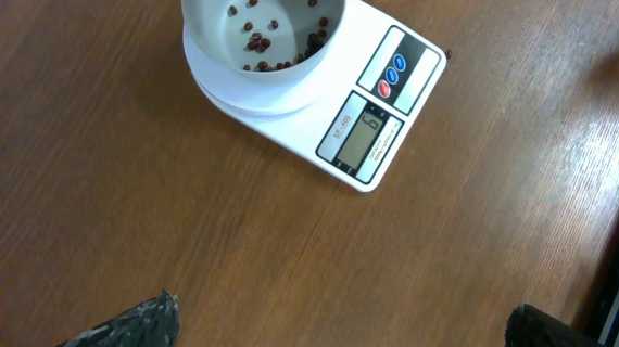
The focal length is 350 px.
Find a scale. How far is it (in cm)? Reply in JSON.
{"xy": [339, 115], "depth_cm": 31.2}
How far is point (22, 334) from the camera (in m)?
0.307
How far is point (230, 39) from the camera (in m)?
0.296
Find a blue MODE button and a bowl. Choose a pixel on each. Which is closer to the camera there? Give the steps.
Blue MODE button: pixel (399, 61), depth ≈ 32.1 cm
Bowl: pixel (218, 20), depth ≈ 29.0 cm
Compare the depths: 29.0 < 32.1
Closer to the camera: bowl
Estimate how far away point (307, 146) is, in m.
0.307
